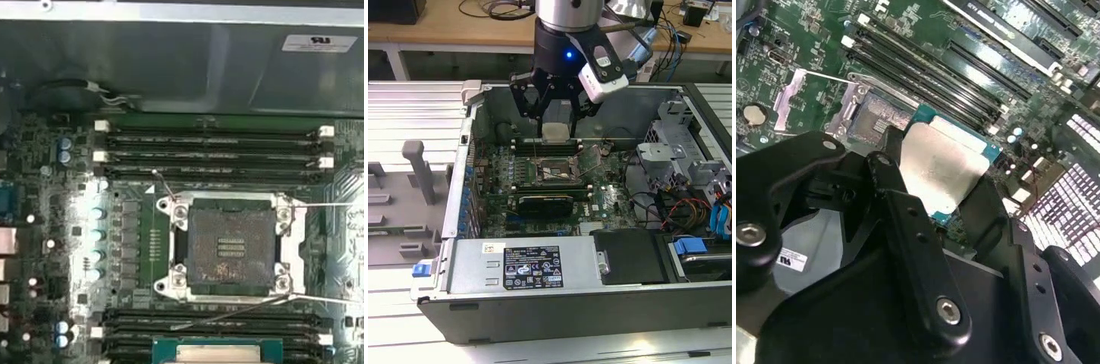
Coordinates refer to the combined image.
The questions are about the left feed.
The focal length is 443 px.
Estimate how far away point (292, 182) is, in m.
0.303
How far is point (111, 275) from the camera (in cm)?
30.5
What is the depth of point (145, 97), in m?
0.285
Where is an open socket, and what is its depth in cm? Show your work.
Position in the image: (229, 247)
Edges: (169, 245), (298, 249)
Span in the image = sqrt((298 - 169)^2 + (249 - 245)^2) = 129 px
Actual span: about 8.7 cm
Distance from the camera = focal length * actual span / span in the image = 443 * 8.7 / 129 = 29.9 cm
